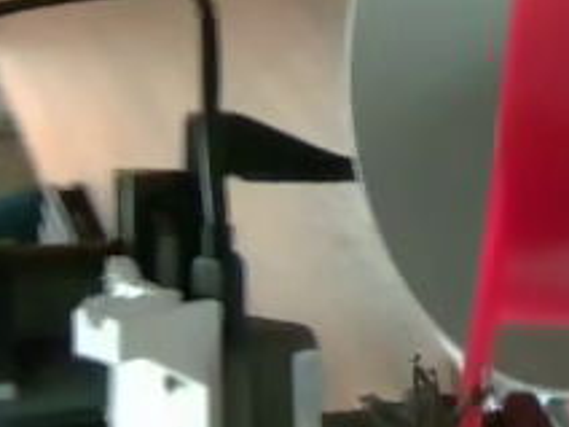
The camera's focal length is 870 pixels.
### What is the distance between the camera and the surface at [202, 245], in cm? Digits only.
28.4

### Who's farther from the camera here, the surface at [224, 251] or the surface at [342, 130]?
surface at [342, 130]

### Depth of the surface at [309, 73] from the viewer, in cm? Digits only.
39.8

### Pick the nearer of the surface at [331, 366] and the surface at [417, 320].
surface at [417, 320]

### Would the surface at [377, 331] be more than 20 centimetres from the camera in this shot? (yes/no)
yes

